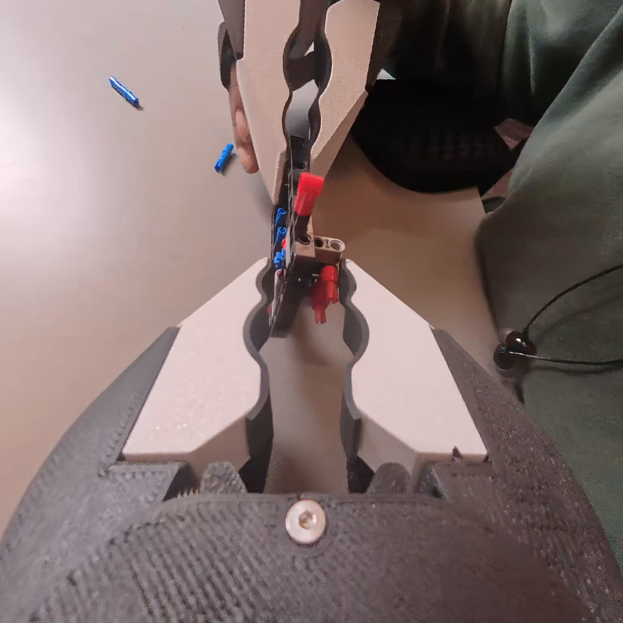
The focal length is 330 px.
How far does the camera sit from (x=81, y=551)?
5.2cm

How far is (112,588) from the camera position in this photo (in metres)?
0.045

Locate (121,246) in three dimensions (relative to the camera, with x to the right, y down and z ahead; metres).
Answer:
(-0.100, -0.035, 0.173)

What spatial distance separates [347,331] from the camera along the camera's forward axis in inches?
4.40

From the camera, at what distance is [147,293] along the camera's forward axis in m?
0.168

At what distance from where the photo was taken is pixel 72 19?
0.744 ft

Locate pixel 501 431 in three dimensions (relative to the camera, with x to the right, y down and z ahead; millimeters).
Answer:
(39, 24, 70)

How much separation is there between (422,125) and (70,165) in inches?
10.73

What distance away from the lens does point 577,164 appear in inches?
8.07

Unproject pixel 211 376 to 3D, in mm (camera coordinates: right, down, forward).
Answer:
(-24, 15, 80)

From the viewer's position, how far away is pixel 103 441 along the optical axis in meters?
0.066

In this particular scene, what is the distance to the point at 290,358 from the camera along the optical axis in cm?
18.0

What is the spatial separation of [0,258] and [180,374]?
0.138 meters

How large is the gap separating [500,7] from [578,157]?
0.190 meters

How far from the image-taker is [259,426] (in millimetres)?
73

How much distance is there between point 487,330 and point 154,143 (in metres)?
0.258
